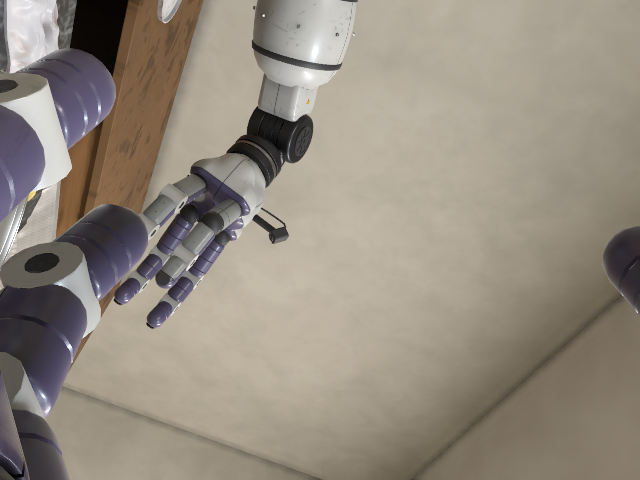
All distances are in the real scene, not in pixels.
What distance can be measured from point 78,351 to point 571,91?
6.517 ft

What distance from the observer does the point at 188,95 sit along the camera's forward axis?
1953 mm

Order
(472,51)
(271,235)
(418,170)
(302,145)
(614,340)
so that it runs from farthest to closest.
(614,340) → (418,170) → (472,51) → (302,145) → (271,235)

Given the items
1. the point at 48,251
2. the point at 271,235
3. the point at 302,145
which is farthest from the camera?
the point at 302,145

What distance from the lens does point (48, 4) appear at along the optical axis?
1.928ft

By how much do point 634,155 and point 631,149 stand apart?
2.7cm

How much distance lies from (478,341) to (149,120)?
1641 millimetres

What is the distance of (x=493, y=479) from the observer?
252.7cm

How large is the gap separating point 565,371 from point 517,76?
127.2 cm

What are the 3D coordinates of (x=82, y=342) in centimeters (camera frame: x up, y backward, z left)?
(-39.8, -222.8, 92.3)

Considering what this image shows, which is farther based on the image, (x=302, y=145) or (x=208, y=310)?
(x=208, y=310)

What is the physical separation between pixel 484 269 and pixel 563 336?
506mm

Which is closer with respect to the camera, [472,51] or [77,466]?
[472,51]

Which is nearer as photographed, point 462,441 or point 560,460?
point 560,460

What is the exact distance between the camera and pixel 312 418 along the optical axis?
3.005m

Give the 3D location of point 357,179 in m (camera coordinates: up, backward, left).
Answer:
(0.219, -2.071, -0.136)

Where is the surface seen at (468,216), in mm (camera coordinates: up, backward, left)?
(86, -2107, -546)

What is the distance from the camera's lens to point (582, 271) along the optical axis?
2.192 meters

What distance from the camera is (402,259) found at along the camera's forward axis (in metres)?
2.271

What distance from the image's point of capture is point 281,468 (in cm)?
330.7

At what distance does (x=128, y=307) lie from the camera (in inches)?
104.63

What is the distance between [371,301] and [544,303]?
2.291 ft

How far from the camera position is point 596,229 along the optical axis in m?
2.069
